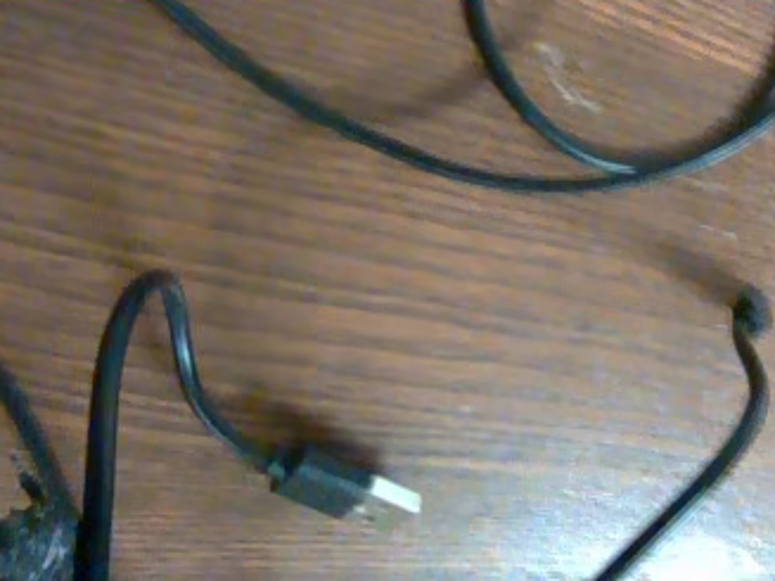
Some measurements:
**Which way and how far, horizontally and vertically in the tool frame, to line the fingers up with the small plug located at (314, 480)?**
left: 3.1 cm, down: 3.5 cm

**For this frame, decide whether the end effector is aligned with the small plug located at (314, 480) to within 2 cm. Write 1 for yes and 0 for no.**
0

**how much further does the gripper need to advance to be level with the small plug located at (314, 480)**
5.3 cm

